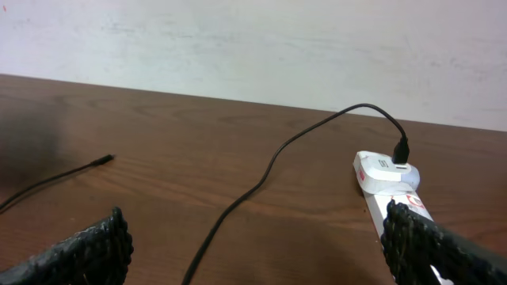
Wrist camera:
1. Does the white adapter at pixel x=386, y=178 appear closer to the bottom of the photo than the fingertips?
No.
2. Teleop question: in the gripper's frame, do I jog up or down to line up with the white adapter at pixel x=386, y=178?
Move the gripper down.
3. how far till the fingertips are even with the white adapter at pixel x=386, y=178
7.7 in along the approach axis.
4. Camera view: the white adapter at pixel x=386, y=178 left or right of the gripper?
Right.
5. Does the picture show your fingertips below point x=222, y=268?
No.
